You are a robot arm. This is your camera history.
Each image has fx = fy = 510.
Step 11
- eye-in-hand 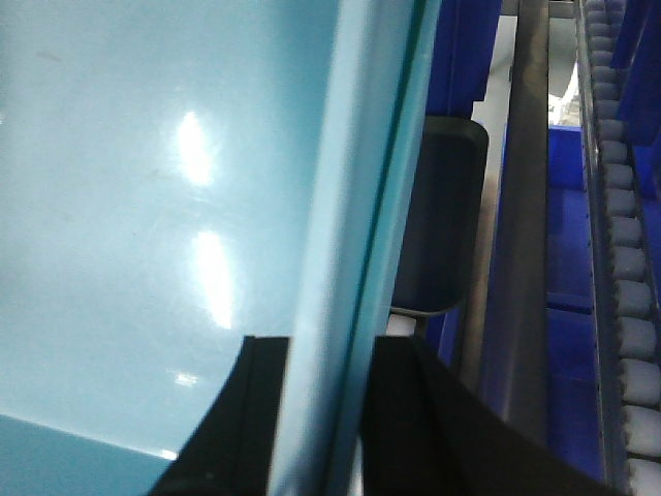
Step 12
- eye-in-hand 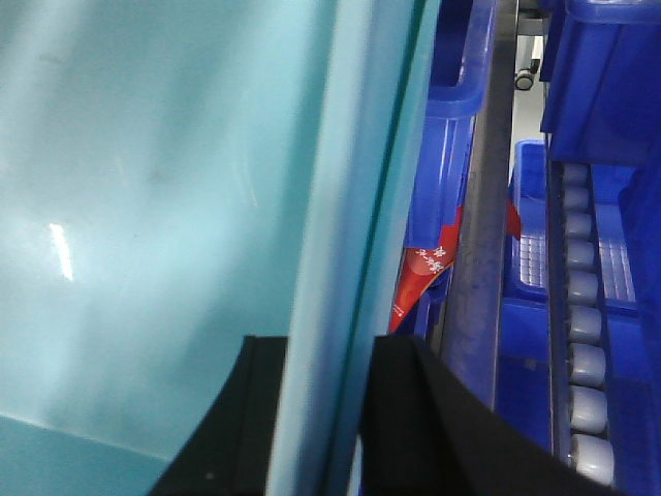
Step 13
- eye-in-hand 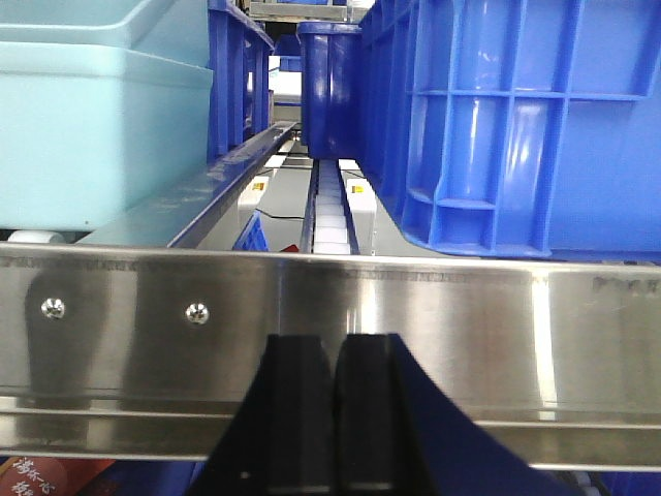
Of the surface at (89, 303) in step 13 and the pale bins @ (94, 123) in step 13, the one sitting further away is the pale bins @ (94, 123) in step 13.
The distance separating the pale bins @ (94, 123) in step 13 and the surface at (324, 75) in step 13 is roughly 16.7 inches.
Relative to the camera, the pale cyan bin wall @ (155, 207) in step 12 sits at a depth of 8.0 inches.
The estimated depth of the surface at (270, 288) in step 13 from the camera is 8.2 inches.
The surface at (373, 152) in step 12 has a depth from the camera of 4.0 inches.
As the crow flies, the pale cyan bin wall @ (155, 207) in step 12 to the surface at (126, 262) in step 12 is 1.0 inches.
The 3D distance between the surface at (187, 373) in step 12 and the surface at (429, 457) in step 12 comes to 5.8 inches.
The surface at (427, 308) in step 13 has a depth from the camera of 8.2 inches.
